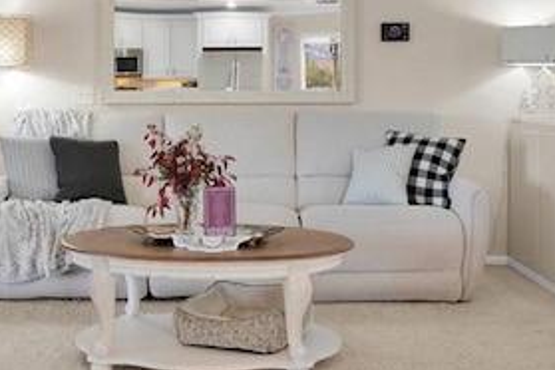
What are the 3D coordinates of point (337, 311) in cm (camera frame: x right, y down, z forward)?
(30, 65, 417)

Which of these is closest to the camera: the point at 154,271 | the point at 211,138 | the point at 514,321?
the point at 154,271

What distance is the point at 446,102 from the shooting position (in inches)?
212

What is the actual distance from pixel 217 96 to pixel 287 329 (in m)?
2.52

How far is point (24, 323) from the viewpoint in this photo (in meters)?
3.86

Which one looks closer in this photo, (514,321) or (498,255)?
(514,321)

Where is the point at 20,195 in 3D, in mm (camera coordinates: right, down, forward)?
(-1499, 63, 4506)

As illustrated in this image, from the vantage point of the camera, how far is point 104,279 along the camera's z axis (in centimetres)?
316

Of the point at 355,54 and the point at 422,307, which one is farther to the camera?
the point at 355,54

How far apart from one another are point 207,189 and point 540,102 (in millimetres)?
2893

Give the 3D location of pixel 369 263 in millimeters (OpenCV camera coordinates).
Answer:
(482, 415, 4294)

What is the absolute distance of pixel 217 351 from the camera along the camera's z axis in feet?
10.6

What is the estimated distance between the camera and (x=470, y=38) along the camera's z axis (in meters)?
5.37

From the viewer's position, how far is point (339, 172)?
16.5 feet

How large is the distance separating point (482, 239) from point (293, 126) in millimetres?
1433

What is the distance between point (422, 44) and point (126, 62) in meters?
2.01

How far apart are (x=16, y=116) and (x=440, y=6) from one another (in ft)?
9.57

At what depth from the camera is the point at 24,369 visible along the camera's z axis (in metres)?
3.21

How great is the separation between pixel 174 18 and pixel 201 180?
2256 millimetres

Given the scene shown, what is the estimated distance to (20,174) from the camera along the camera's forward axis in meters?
4.52

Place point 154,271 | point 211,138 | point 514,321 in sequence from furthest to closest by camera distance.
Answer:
1. point 211,138
2. point 514,321
3. point 154,271

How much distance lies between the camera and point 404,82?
17.6 feet

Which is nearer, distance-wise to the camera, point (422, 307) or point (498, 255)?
point (422, 307)
